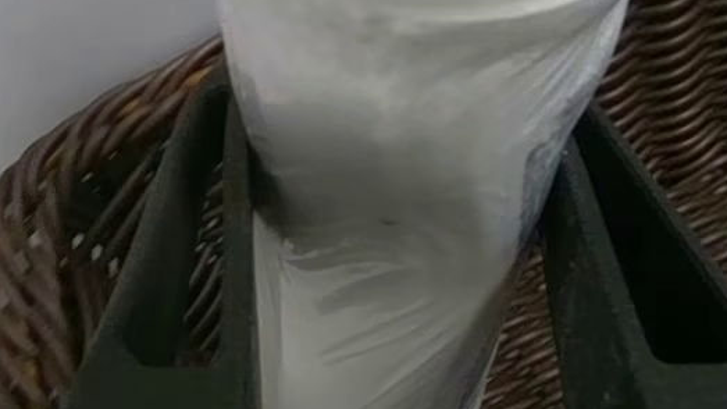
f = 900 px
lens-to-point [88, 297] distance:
18.0 cm.
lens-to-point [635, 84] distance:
23.8 cm.
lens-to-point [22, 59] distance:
18.2 cm.
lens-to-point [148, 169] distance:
19.4 cm.
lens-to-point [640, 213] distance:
12.9 cm.
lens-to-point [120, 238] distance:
19.3 cm.
